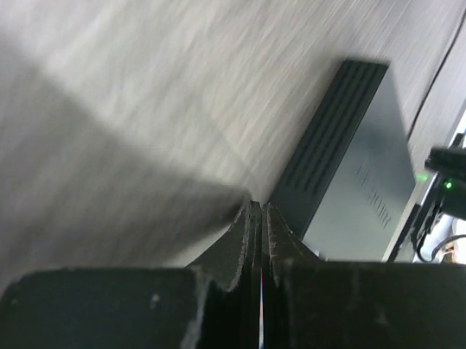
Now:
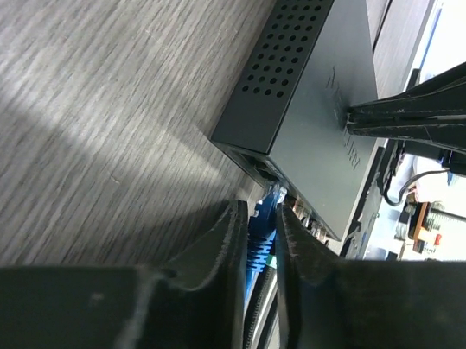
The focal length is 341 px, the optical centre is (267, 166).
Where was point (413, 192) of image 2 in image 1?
[451, 252]
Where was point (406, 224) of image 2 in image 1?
hidden
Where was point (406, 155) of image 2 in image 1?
[444, 216]
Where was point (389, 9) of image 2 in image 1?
[433, 85]
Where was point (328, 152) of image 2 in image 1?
[362, 210]
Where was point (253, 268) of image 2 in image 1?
hidden
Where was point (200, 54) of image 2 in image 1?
[274, 132]
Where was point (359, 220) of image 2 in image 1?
hidden
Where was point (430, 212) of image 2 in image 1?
out of view
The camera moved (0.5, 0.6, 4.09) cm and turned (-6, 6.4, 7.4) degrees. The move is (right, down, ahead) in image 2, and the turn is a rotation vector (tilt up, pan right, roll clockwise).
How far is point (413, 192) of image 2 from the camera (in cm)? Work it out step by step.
In image 1: (451, 252)
Lens distortion: small
With the camera's turn undone = (451, 252) rotated by (6, -6.4, -7.4) degrees = (408, 191)
Parallax in x = 408 - 413 = -5 px, too small to triangulate
Depth by eye ≈ 92.4 cm
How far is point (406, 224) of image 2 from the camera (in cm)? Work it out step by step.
In image 1: hidden, so can't triangulate
Depth by eye ≈ 91.5 cm
